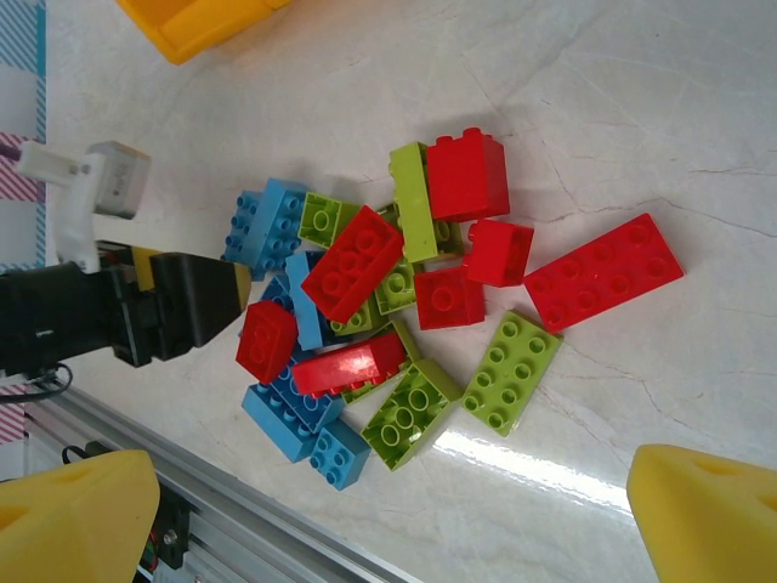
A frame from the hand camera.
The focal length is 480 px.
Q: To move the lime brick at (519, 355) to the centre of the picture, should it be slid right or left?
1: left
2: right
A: 1
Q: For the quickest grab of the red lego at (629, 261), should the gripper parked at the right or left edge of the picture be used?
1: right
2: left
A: 1
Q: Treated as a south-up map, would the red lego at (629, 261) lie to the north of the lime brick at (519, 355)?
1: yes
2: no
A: 2
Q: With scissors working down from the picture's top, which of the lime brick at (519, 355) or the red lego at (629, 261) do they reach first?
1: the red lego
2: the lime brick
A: 1
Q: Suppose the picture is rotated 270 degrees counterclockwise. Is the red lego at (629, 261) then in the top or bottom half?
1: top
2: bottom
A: 2
